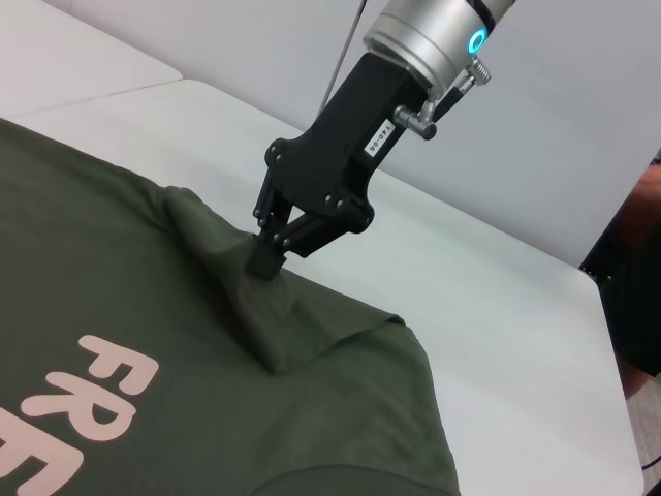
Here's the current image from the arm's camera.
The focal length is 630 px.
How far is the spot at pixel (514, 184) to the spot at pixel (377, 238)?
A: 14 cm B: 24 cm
B
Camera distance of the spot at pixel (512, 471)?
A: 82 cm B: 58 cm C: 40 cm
C
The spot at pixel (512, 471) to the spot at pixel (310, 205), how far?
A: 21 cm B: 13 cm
A
